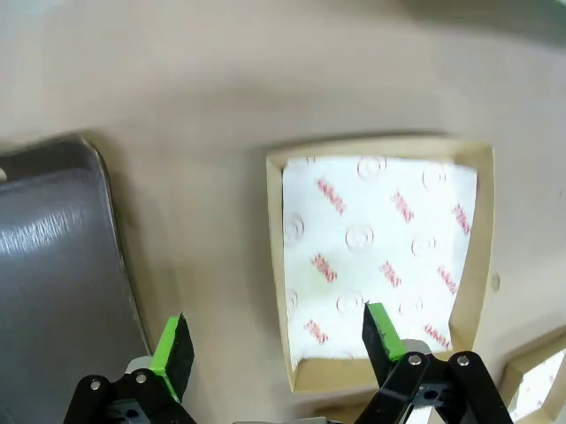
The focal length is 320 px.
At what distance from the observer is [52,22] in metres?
0.152

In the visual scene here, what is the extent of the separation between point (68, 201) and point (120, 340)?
0.338 feet

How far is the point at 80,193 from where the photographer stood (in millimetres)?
176

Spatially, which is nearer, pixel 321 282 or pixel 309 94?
pixel 309 94

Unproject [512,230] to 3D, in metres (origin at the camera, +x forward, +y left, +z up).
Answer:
(0.199, -0.175, -0.010)

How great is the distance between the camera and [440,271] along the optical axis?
0.198 metres

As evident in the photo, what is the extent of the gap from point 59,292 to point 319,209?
19.3 cm

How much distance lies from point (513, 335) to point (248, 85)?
0.296 m

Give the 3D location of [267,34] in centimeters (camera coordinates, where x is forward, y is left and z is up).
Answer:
(16.6, 0.9, 10.6)

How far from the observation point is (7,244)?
180 mm

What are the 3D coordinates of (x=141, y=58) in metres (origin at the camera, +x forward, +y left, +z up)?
(0.164, 0.085, 0.095)

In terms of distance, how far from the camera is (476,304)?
0.185 m

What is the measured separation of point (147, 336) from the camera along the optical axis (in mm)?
198

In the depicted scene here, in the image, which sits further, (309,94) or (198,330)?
(198,330)

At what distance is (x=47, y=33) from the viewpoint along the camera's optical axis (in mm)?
154

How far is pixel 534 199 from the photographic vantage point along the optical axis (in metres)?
0.195

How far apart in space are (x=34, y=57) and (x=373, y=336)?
0.267 metres

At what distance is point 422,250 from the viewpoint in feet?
0.635

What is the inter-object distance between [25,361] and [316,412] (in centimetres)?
26.4

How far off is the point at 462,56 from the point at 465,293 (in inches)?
6.41

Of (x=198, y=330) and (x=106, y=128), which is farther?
(x=198, y=330)
